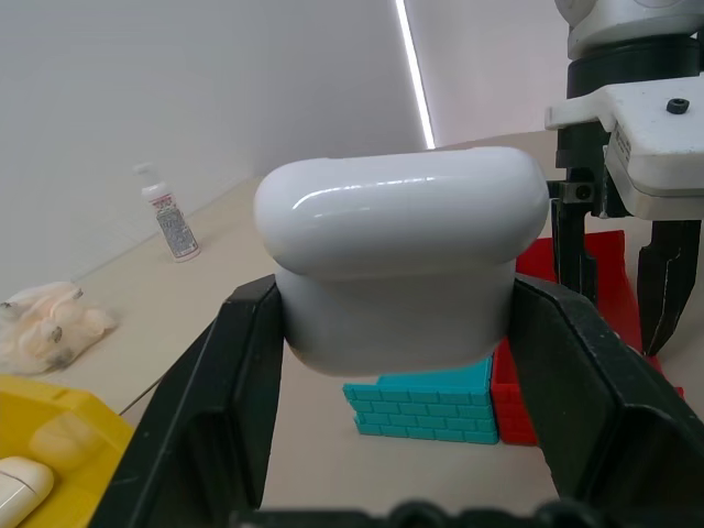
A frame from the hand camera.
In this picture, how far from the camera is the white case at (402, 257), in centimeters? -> The camera is 7.5 centimeters from the white case at (402, 257).
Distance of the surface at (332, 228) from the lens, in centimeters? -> Roughly 7.2 centimeters from the viewpoint.
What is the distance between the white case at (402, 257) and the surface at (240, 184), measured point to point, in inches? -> Straight line: 34.2 inches.
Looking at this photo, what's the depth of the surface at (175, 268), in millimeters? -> Close to 558 millimeters.
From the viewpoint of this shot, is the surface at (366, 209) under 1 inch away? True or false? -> False.
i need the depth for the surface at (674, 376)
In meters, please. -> Depth: 0.193 meters.
